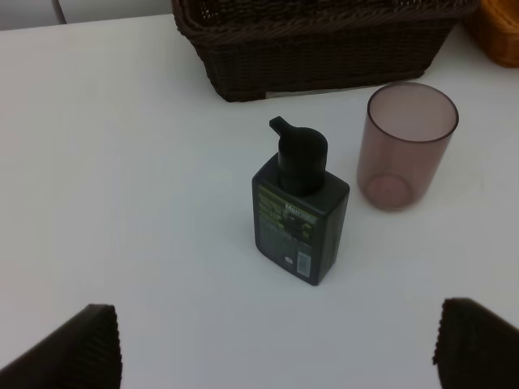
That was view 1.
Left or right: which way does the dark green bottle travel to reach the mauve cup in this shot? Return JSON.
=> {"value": "right"}
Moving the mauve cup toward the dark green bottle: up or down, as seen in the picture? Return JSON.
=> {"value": "down"}
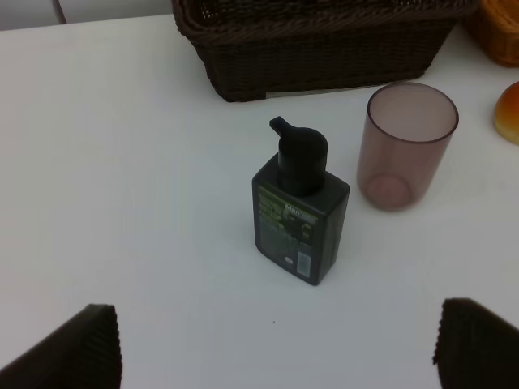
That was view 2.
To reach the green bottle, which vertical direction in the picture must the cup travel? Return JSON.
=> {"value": "down"}
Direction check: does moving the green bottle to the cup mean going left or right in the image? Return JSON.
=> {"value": "right"}
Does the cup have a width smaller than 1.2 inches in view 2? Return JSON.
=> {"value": false}
